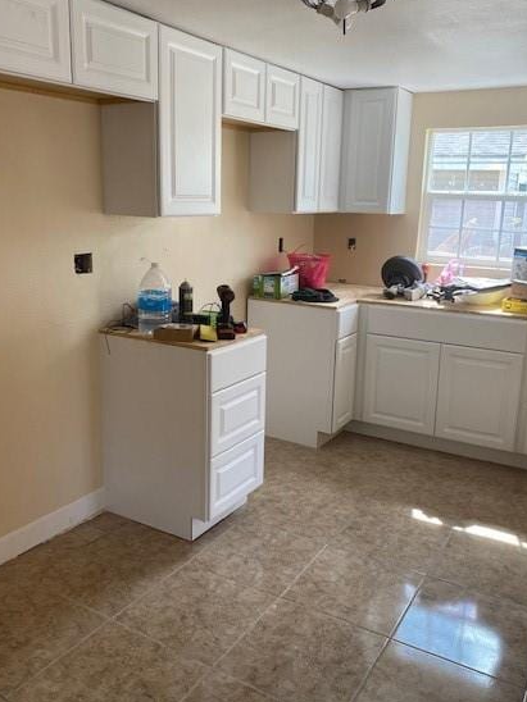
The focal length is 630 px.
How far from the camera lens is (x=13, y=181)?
2.49m

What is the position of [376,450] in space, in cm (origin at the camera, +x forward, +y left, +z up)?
(401, -71, -63)

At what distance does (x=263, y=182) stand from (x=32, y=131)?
1660 millimetres

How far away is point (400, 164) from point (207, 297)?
65.8 inches

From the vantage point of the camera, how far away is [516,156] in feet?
13.4

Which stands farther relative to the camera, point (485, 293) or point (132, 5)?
point (485, 293)

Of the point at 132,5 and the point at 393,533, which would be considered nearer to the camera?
the point at 132,5

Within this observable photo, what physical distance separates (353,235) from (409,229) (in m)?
0.43

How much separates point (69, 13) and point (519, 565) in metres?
2.85

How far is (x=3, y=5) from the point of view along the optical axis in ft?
6.77

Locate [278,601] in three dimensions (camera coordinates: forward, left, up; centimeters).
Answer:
(248, -6, -97)

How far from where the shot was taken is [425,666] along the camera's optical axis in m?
2.14

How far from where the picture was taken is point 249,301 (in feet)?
13.4

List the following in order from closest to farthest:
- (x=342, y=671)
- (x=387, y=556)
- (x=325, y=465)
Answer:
(x=342, y=671)
(x=387, y=556)
(x=325, y=465)

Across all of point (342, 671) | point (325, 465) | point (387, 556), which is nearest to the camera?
point (342, 671)

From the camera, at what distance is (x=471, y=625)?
7.72 ft

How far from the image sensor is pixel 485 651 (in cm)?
222

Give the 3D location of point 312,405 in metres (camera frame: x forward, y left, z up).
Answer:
(3.95, -0.30, -0.34)

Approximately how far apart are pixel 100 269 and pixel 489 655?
2232 millimetres

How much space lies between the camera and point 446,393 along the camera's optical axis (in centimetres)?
385

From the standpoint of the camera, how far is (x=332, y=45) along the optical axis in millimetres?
2967

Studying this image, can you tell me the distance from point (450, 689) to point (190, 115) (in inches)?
98.0

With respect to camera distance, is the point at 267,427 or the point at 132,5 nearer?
the point at 132,5
